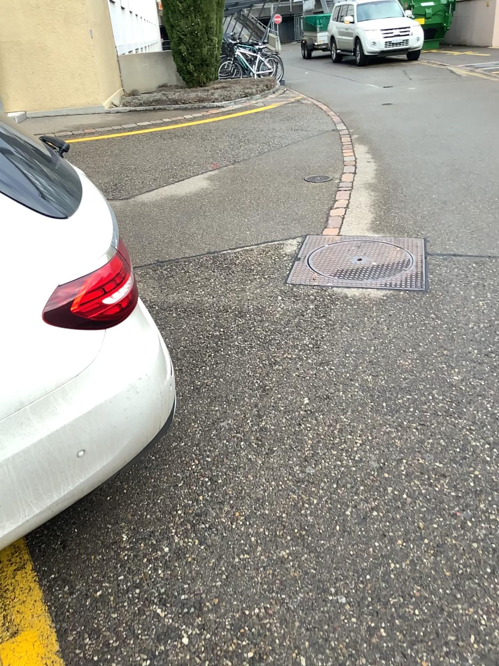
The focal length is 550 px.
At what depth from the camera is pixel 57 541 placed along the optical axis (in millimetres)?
1799

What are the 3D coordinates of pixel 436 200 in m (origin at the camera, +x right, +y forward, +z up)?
(1.55, 4.54, 1.03)

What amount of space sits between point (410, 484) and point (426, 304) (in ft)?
4.51

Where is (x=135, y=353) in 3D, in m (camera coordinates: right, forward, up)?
(-0.31, 1.51, -0.08)

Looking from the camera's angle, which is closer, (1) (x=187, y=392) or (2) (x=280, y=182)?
(1) (x=187, y=392)

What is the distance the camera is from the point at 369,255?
364 cm

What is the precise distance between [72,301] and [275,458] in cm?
106

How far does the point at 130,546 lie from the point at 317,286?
1978 millimetres

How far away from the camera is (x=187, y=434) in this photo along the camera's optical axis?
2.23 metres

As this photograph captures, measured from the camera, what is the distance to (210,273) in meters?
3.54

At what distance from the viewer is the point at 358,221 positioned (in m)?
4.23

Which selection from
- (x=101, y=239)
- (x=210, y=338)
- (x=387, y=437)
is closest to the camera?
(x=101, y=239)

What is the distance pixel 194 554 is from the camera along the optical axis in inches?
68.1

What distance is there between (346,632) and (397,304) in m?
1.93

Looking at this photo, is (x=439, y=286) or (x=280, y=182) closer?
(x=439, y=286)

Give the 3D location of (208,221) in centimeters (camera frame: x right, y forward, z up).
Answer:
(-32, 431, 82)

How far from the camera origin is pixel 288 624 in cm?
152

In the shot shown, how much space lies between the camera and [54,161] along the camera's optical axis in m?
1.68

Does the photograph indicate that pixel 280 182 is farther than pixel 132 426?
Yes

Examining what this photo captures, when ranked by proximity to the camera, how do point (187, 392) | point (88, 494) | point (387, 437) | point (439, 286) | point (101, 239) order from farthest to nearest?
point (439, 286) → point (187, 392) → point (387, 437) → point (88, 494) → point (101, 239)

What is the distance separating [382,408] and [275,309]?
983 millimetres

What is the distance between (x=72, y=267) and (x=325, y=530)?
113 centimetres

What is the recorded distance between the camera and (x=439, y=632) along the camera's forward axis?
148 cm
